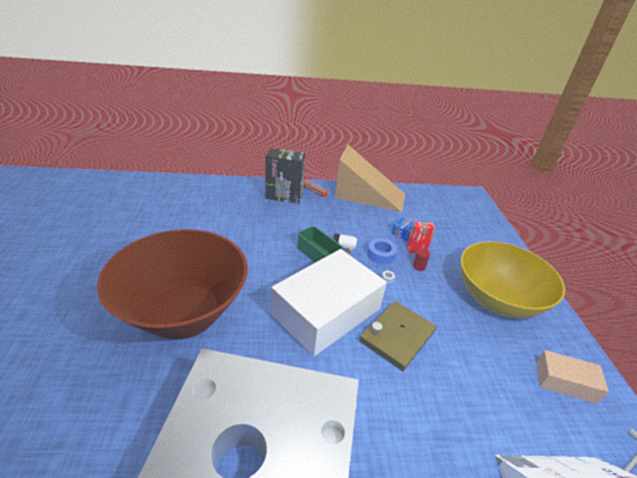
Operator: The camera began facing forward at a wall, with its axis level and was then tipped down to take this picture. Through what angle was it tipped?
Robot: around 38 deg
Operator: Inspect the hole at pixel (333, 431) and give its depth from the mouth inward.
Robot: around 0.6 in
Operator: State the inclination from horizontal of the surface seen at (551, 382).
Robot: around 90 deg
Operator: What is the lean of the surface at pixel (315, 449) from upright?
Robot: around 90 deg
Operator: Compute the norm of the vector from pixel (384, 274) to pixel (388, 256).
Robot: around 1.6 in
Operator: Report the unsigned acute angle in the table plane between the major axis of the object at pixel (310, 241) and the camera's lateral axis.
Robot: around 48 deg
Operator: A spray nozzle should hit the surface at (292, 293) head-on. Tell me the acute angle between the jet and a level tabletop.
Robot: around 90 deg
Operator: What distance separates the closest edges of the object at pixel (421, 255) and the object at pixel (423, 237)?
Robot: around 0.9 in
